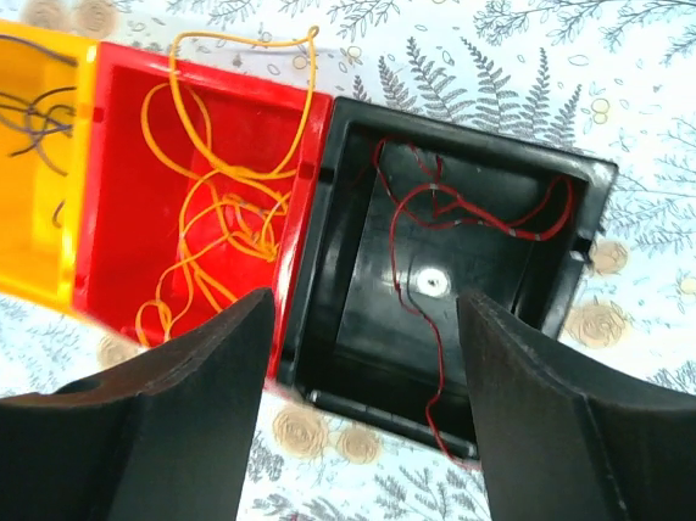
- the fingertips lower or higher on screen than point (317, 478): Higher
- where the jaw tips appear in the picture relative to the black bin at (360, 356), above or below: Above
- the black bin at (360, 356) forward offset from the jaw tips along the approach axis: 2.3 in
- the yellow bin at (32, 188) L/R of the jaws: Left
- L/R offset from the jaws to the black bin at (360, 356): 0.2 in left
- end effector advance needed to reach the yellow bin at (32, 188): 6.4 in
